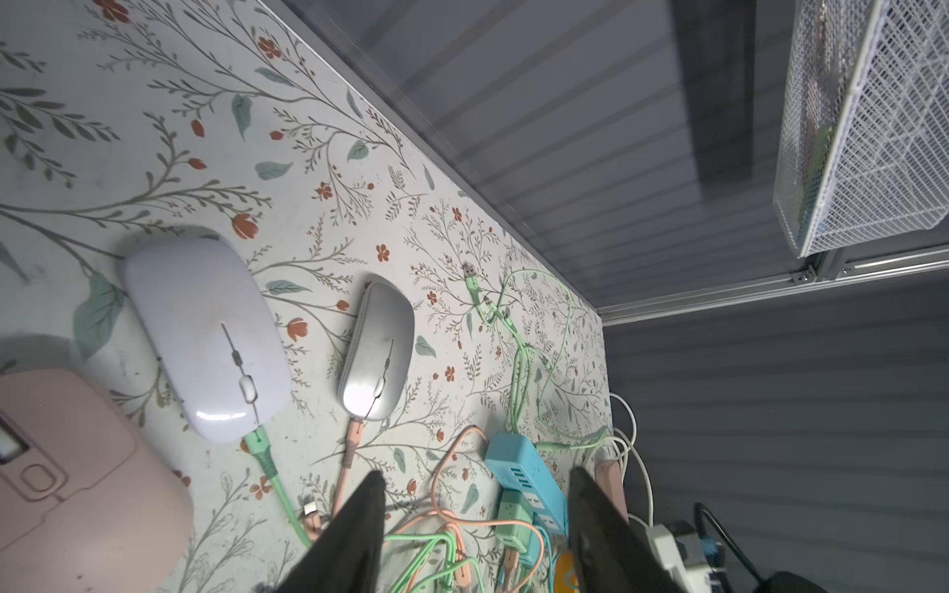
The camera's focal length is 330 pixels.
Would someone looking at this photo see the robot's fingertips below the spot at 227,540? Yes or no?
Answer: No.
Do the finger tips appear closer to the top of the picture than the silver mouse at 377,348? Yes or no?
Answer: No.
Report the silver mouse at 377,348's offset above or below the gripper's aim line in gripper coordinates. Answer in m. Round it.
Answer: You'd move 0.07 meters down.
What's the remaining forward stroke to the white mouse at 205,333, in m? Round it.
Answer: Approx. 0.09 meters.
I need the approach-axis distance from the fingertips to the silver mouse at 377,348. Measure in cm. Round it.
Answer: Roughly 16 centimeters.
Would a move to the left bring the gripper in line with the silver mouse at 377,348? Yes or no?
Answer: yes
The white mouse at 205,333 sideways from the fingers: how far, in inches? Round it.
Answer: Maybe 6 inches left.
